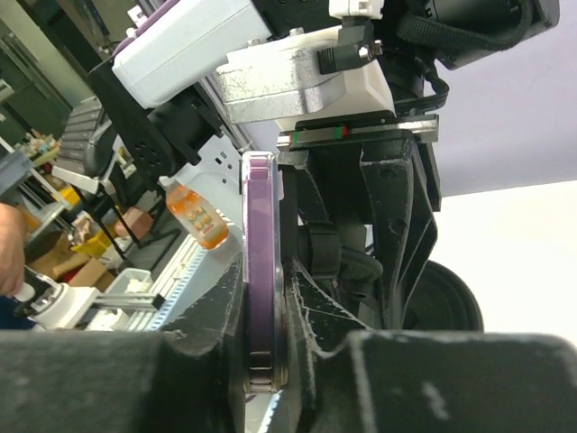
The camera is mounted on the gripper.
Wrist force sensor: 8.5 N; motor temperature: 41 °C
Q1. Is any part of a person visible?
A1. Yes, at the left edge

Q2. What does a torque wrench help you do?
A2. It helps you tighten a bolt to a set torque.

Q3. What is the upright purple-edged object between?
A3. The dark gripper fingers

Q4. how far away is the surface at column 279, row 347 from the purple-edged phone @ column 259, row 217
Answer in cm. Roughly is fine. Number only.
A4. 4

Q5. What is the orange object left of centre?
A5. A bottle of orange drink

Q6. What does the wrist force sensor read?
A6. The wrist force sensor reads 8.5 N.

